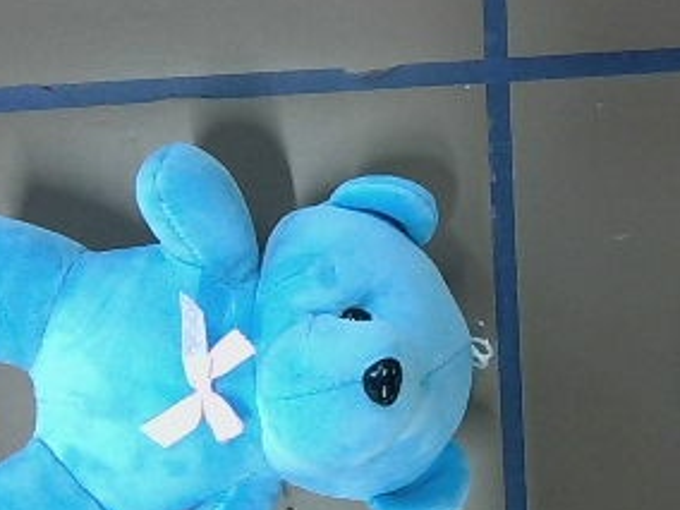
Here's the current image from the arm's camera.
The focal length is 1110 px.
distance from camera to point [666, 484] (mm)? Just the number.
470
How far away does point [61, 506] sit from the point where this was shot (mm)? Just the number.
417
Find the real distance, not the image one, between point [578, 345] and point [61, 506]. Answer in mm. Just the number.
217
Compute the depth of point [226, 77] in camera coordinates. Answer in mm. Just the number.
467
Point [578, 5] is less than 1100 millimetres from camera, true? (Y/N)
Y
